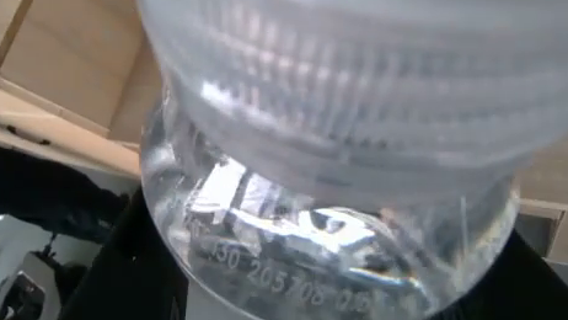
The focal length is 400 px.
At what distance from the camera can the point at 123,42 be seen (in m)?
0.859

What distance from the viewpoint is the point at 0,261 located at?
203.6 centimetres

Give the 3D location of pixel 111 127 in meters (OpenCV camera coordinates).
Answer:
(-0.383, -0.072, 0.865)

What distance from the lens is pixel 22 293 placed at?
1.592m

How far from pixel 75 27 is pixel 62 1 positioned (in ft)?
0.170

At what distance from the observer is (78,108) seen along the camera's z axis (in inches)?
31.36

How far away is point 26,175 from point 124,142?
0.707m

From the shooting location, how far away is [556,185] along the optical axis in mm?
462

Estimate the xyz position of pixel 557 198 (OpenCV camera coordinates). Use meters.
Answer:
(0.299, 0.042, 0.457)

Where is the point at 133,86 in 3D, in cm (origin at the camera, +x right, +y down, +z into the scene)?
(-34.5, -16.7, 89.6)

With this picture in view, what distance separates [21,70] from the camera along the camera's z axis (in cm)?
69.2

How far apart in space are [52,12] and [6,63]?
129 millimetres

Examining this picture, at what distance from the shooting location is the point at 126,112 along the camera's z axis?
0.890 meters

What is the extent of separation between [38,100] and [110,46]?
19.2 cm

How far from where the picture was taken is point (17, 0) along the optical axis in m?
0.759

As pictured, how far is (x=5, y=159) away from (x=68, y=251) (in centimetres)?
69.5

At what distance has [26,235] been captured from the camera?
78.21 inches
